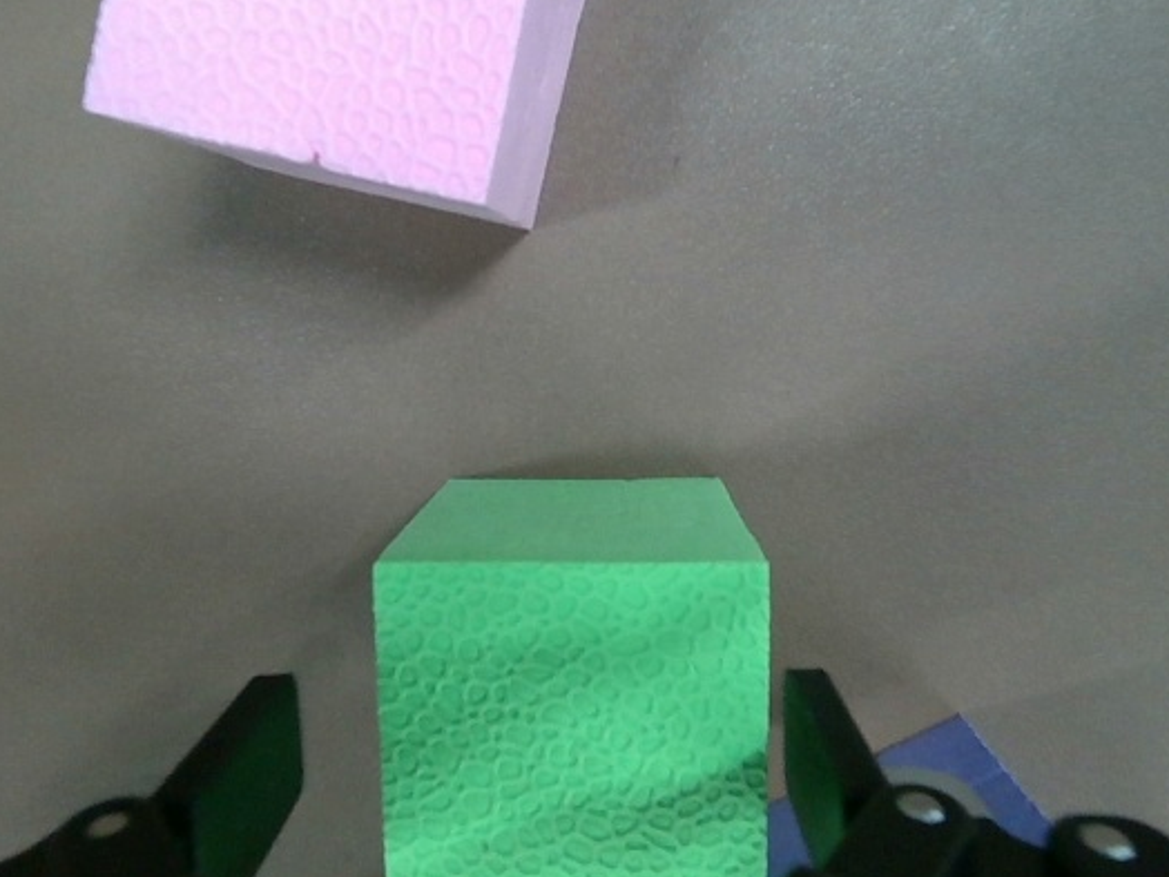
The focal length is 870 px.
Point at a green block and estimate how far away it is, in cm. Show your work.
Pixel: (576, 628)
Endpoints: (380, 694), (768, 694)
Apparent size = 768 − 380 = 388 px
Actual size ≈ 5.9 cm
Depth = focal length × actual size ÷ apparent size = 870 × 5.9 ÷ 388 = 13.2 cm
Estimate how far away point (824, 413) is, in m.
0.188
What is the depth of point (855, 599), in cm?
19.1
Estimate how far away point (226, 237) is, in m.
0.187
